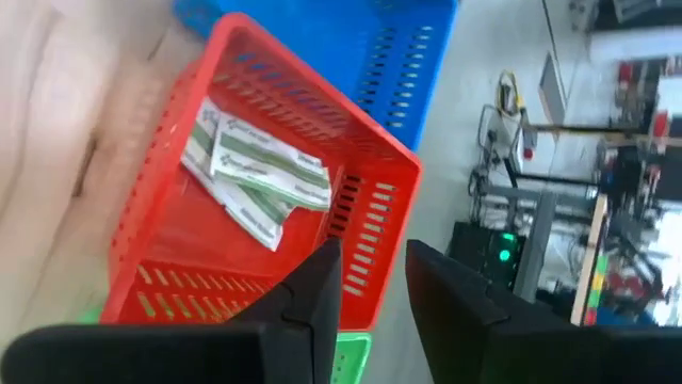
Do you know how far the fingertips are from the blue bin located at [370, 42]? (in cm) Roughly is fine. About 18 cm.
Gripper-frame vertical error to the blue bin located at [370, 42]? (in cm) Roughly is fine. Up: 7 cm.
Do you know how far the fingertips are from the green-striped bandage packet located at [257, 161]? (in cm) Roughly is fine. About 10 cm.
